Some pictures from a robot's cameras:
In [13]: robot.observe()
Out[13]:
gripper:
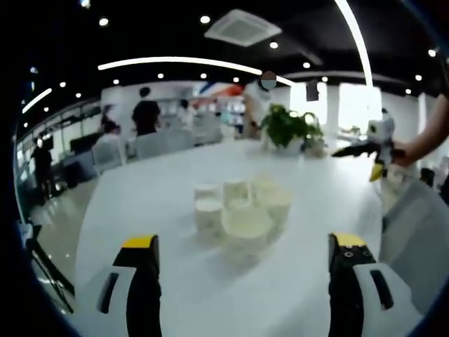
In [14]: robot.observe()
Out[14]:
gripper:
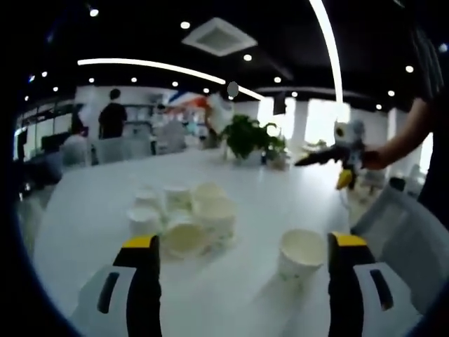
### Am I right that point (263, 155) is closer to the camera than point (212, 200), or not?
No

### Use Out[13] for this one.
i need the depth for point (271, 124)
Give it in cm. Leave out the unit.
86.3

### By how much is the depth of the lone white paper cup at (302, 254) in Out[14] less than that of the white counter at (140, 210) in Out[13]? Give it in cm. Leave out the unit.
20.2

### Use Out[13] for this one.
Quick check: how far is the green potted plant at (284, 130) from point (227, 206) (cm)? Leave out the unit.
63.1

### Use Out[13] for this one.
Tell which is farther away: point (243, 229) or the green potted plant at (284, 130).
green potted plant at (284, 130)

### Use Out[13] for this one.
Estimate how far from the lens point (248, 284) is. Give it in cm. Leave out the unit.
18.9

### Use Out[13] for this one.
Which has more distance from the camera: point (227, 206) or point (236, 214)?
point (227, 206)

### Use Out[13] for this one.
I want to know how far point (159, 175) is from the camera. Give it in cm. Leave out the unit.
63.4

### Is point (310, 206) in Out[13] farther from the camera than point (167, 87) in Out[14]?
No

